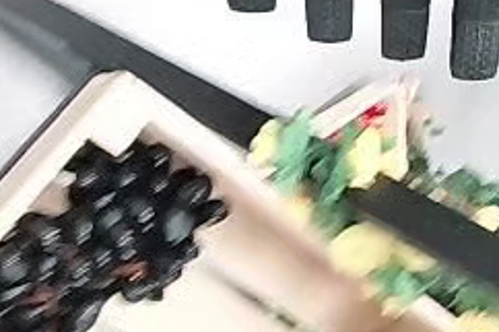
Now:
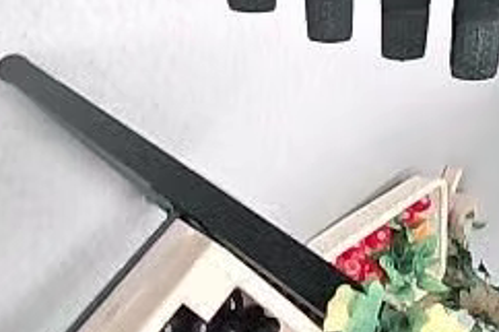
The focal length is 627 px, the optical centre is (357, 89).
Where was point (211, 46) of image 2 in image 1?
out of view
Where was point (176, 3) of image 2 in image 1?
out of view
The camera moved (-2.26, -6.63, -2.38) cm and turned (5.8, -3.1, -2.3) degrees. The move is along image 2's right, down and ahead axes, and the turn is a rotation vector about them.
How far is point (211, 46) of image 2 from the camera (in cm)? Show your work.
Match in image 1: out of view, so can't triangulate
Depth by eye ≈ 79.4 cm
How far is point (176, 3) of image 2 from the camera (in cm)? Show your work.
Match in image 1: out of view, so can't triangulate
Depth by eye ≈ 73.3 cm
